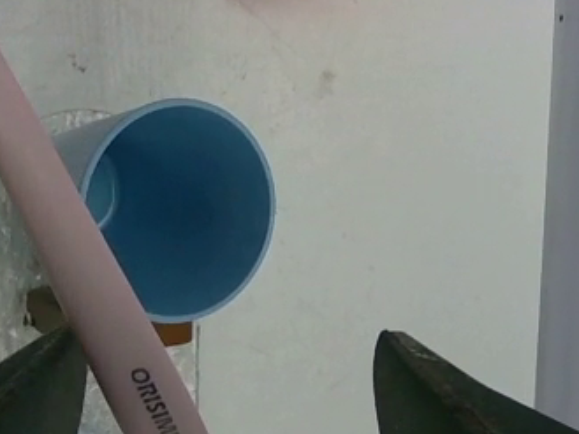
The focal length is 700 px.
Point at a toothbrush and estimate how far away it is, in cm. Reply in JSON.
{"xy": [141, 382], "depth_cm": 12.9}
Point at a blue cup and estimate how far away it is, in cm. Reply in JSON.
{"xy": [171, 174], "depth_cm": 33.7}
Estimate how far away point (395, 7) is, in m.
0.490
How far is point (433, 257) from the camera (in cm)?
55.0
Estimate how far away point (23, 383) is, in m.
0.106
